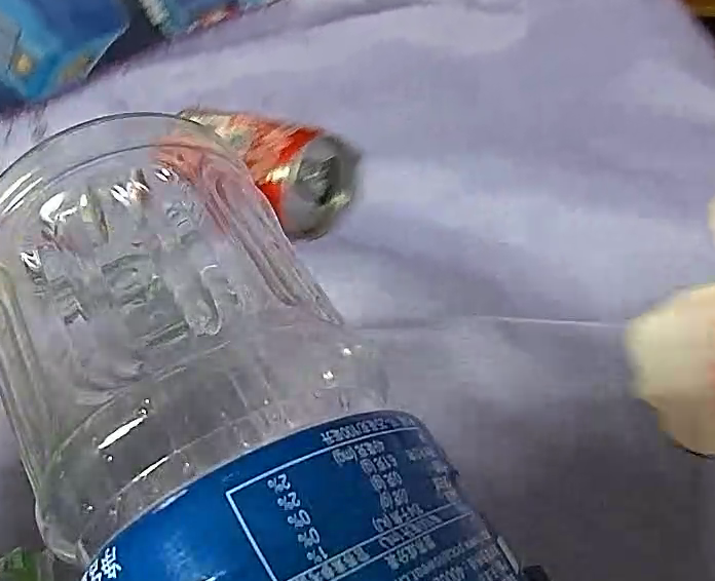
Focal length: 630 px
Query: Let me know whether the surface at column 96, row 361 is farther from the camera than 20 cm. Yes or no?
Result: no
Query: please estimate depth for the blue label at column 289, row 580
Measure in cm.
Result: 7.0 cm
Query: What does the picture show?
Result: A clear plastic bottle with a blue label is close to the camera, with a red and silver can lying behind it on a pale purple-grey surface.
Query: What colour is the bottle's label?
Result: Blue with white text
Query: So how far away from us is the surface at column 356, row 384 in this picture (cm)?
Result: 9.8 cm
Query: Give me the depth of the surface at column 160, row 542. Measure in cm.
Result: 7.2 cm
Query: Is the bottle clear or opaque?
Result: Clear
